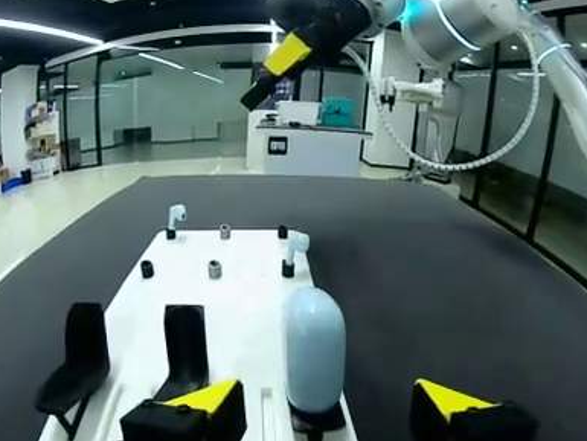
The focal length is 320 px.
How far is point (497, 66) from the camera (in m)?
2.759
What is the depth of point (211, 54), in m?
3.993
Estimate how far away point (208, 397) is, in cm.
8.7
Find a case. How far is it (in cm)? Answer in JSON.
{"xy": [314, 348], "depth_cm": 10.5}
